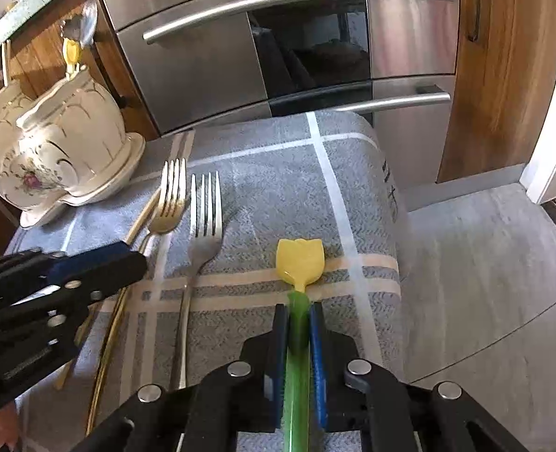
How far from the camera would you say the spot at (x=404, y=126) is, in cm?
about 53.6 centimeters
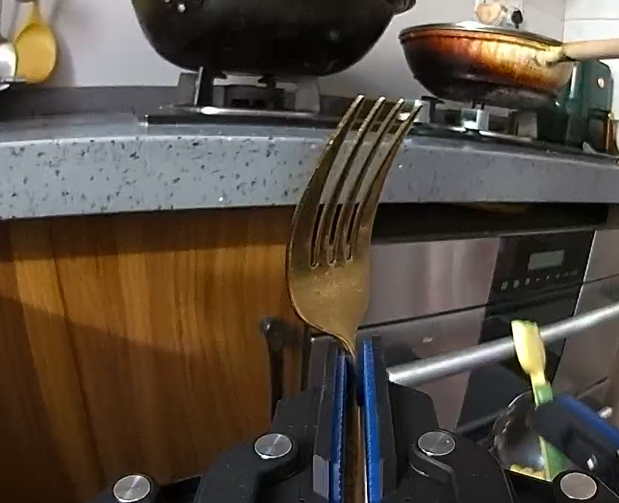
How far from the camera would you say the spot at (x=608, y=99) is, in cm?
about 95.3 centimeters
